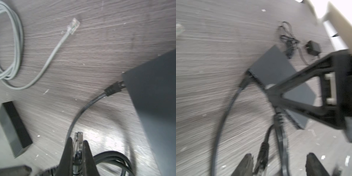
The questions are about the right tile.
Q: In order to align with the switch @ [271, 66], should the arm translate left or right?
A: left
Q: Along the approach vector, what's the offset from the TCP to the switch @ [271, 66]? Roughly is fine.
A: 183 mm
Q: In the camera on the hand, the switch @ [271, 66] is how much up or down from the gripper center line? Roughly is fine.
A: up 18 mm
